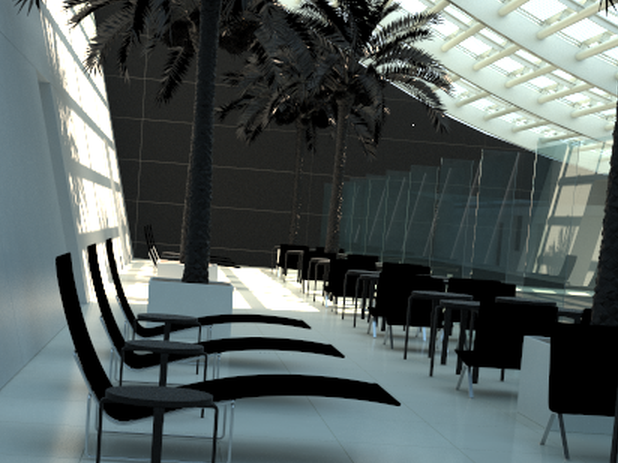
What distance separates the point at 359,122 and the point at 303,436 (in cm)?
2895

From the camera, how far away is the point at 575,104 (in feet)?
115

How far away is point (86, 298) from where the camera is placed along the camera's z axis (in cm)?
1961

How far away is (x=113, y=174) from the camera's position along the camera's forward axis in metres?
35.5

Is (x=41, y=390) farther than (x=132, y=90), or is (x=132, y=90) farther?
(x=132, y=90)

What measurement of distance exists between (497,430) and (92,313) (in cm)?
923

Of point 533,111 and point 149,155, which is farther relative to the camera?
point 149,155

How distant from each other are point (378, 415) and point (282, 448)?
196 centimetres

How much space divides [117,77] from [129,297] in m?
19.3

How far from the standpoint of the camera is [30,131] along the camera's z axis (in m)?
15.5

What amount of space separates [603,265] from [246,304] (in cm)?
1226

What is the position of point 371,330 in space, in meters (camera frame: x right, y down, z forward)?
(0.89, 1.43, 18.71)

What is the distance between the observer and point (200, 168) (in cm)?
1589

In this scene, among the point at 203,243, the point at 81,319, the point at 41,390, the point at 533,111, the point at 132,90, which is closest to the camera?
the point at 81,319

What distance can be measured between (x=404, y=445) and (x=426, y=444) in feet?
0.70

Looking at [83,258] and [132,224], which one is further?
[132,224]

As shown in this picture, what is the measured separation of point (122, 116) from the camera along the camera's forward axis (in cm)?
4024

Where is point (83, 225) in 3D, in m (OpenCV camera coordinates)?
(-3.69, -0.08, 21.44)

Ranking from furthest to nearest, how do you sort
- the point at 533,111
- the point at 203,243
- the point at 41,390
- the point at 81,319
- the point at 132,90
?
1. the point at 132,90
2. the point at 533,111
3. the point at 203,243
4. the point at 41,390
5. the point at 81,319

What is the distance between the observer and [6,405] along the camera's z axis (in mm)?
9201

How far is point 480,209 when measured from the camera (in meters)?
18.6

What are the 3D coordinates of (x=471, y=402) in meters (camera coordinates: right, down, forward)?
(1.42, 1.50, 11.38)

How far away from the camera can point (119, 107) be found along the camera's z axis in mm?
40235
